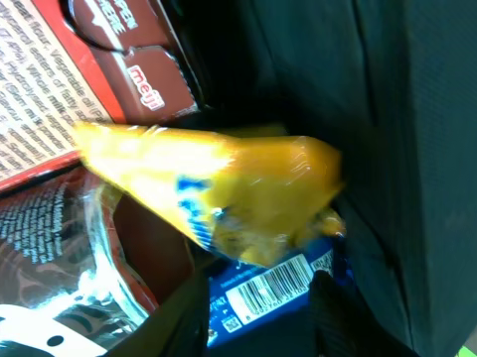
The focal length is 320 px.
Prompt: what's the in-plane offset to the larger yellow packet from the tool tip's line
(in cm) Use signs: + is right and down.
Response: -1.5, -3.9

